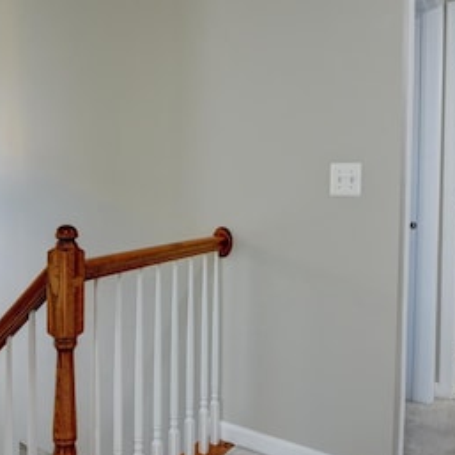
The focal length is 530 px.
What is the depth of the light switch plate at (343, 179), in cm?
193.3
